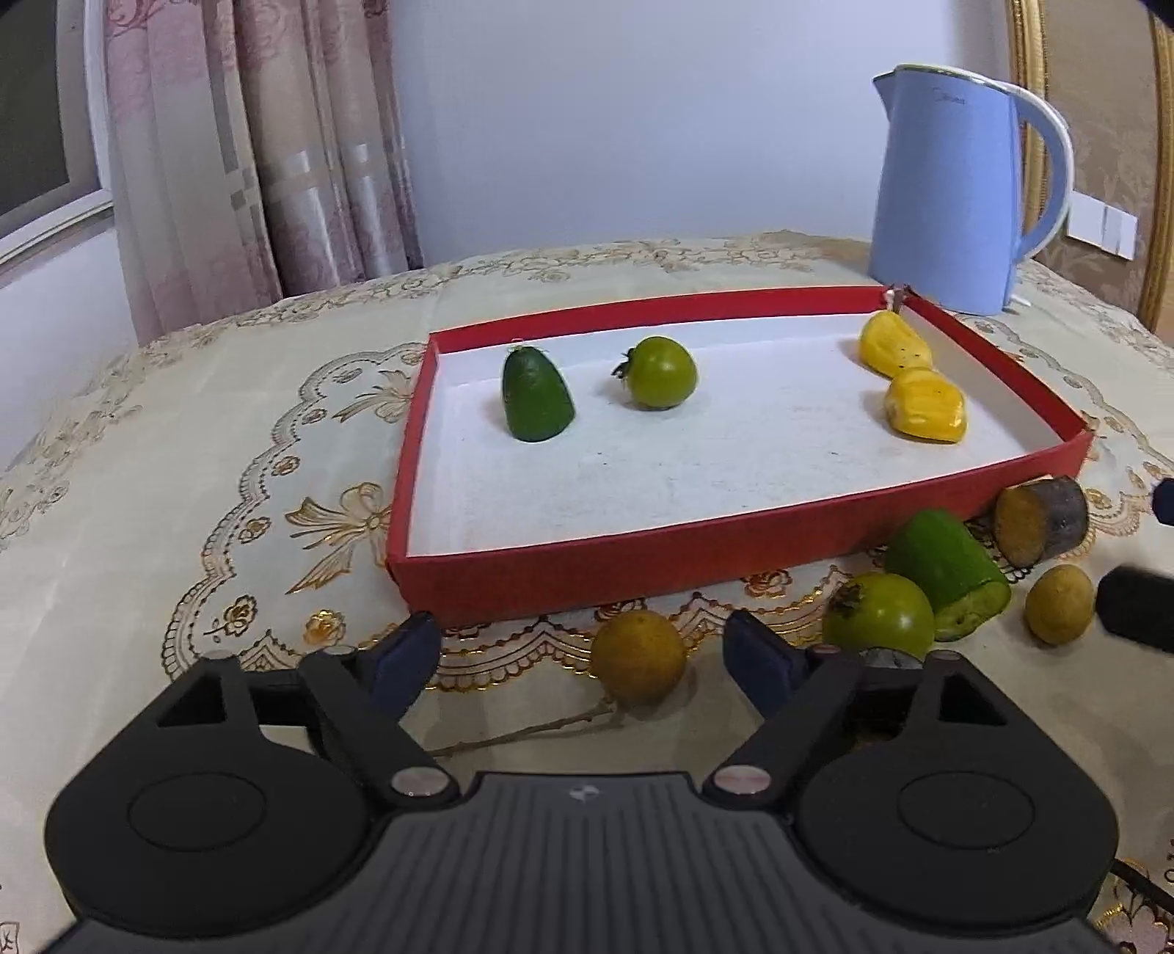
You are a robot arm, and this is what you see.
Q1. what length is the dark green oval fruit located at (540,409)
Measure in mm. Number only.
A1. 45

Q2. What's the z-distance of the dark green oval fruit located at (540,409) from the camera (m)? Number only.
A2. 0.250

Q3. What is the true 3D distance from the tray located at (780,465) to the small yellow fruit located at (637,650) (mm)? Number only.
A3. 127

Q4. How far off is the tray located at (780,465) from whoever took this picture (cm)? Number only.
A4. 23.2

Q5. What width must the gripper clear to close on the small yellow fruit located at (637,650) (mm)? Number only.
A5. 25

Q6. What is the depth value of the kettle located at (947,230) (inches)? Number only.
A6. 14.5

